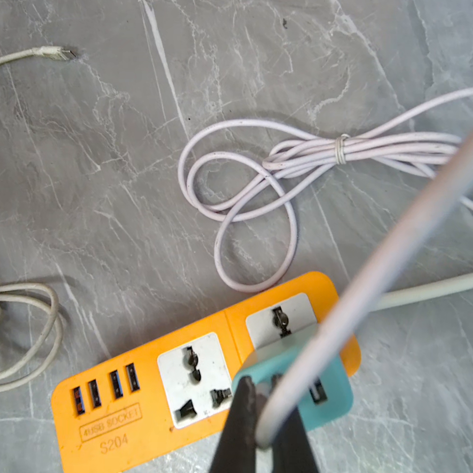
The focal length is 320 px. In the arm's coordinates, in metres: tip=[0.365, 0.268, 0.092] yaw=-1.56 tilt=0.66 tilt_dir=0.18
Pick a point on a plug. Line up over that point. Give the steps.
Plug: pixel (269, 363)
Going straight down, the gripper lands at: (273, 371)
Error right in the image ~ -0.002 m
Error up in the image ~ 0.002 m
Image right, in the arm's axes = (cos(yaw), sin(yaw)) = (cos(-1.56), sin(-1.56)) = (0.011, -1.000)
Image up, in the arm's axes = (-sin(yaw), cos(yaw)) = (1.000, 0.011)
Move = error right * image right + error up * image up = -0.002 * (0.011, -1.000) + 0.002 * (1.000, 0.011) = (0.002, 0.002) m
New position = tip + move = (0.365, 0.268) + (0.002, 0.002) = (0.367, 0.270) m
Length of the move = sqrt(0.002**2 + 0.002**2) = 0.003 m
Lined up already (within 0.02 m)? 0.003 < 0.02, so yes
